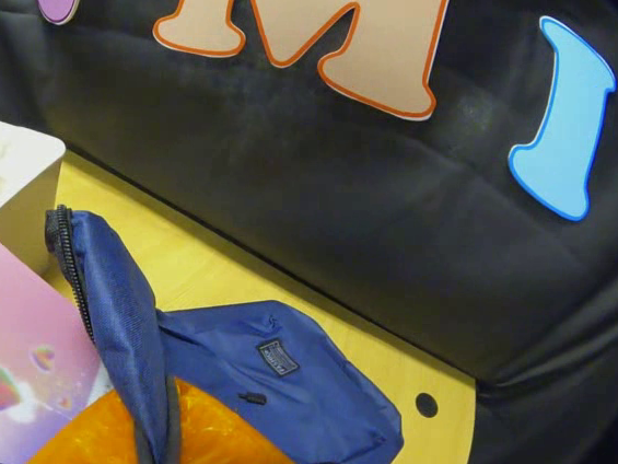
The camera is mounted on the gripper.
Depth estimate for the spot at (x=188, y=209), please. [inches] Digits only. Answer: 21.7
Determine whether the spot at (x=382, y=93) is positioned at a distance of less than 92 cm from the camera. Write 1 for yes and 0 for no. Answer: 1
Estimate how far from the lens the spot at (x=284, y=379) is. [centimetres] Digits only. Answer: 34.5
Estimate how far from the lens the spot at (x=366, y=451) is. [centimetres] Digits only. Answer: 28.5
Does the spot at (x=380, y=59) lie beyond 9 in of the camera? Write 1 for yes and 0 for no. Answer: 1
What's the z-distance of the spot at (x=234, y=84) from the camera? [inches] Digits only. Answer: 16.2
